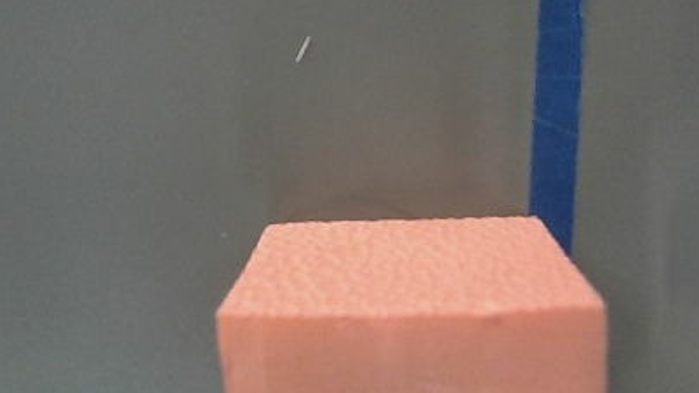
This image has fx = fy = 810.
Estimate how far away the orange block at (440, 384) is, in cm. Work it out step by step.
Real size ~ 5.7 cm
Edges: (225, 384), (604, 384)
Size in the image = 604 - 225 = 379 px
Distance from the camera = focal length * real size / size in the image = 810 * 5.7 / 379 = 12.2 cm
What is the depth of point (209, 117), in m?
0.178
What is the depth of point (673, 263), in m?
0.179
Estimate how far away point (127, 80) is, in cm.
17.8
